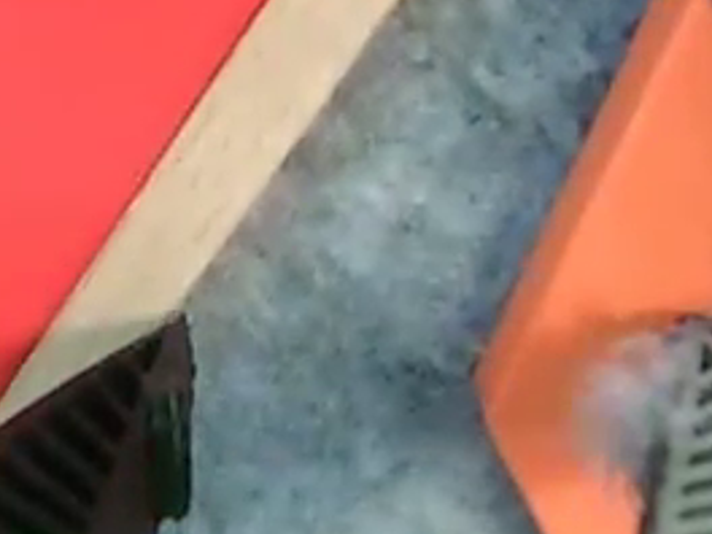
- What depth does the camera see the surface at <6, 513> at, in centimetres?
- Approx. 9.8 cm.
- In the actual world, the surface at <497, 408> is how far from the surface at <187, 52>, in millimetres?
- Approx. 47 mm.
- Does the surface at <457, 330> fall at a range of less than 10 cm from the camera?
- No.
